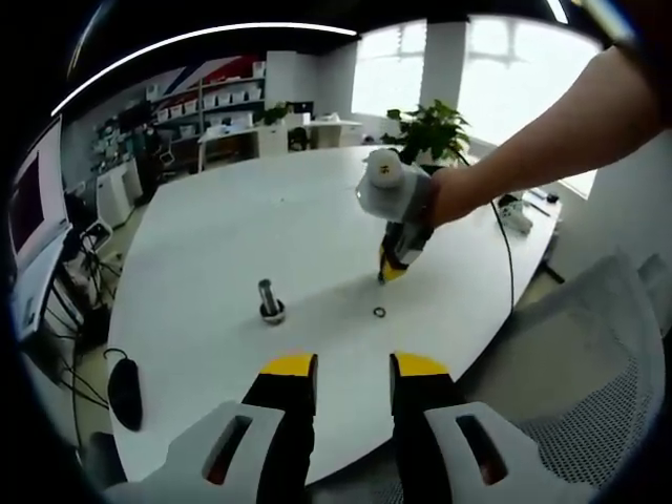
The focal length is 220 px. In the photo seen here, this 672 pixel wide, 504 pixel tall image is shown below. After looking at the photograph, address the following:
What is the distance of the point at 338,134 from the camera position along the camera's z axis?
2955 millimetres

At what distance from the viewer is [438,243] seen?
0.47 metres

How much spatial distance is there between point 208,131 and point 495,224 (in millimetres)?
3333

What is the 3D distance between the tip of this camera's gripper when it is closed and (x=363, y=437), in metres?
0.15

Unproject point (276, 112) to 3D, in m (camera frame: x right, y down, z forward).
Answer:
(-1.067, -2.088, 2.600)

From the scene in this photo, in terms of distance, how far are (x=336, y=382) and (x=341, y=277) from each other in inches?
7.02

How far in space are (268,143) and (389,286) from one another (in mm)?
2854

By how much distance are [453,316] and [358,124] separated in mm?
3348

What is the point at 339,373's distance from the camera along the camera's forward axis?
0.788 ft

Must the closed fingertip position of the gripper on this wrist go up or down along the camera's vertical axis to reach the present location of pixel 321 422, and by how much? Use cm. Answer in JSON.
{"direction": "down", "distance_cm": 12.7}

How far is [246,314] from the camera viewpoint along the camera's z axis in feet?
0.96

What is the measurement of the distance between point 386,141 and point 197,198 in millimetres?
794

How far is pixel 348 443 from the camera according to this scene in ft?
0.57

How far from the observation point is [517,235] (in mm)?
556

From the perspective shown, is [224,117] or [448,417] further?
[224,117]

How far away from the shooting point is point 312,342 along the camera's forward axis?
0.27 meters

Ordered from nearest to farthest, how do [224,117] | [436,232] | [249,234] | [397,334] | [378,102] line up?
[397,334], [249,234], [436,232], [378,102], [224,117]

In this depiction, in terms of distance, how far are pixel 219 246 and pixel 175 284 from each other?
0.13m

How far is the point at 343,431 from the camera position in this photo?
7.24 inches

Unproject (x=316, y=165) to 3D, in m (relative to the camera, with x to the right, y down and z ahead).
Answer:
(-0.143, -0.388, 0.877)

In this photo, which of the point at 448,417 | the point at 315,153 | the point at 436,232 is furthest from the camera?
the point at 315,153

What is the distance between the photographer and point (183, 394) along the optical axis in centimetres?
17.8

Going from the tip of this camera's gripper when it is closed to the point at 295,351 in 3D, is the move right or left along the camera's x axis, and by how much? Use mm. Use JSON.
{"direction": "left", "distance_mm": 67}

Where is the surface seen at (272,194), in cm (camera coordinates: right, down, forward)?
(-23.2, -18.6, 61.6)

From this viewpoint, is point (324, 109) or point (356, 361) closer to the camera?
point (356, 361)

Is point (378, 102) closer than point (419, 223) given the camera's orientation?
No

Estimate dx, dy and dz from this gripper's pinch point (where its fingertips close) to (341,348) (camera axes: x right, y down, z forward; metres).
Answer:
(-0.008, 0.066, 0.144)
